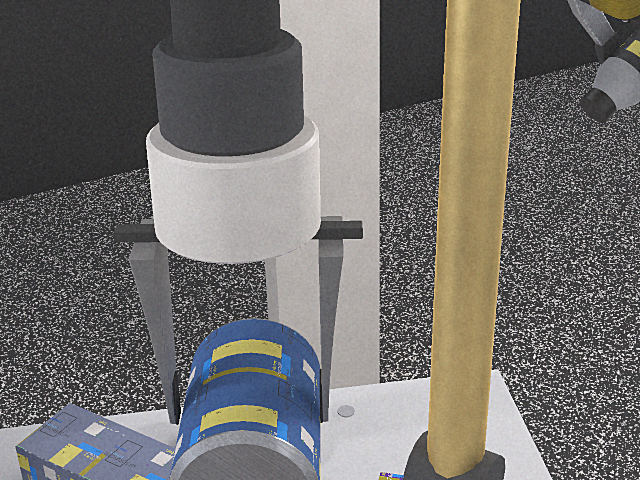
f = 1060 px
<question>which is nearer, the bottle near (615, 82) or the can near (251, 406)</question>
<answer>can</answer>
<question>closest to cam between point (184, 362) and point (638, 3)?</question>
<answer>point (638, 3)</answer>
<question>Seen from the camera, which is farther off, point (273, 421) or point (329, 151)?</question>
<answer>point (329, 151)</answer>
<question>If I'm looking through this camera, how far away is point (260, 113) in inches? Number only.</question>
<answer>17.8</answer>
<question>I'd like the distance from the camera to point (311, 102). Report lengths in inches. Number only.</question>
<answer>78.2</answer>
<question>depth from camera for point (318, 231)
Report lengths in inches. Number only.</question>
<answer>19.9</answer>
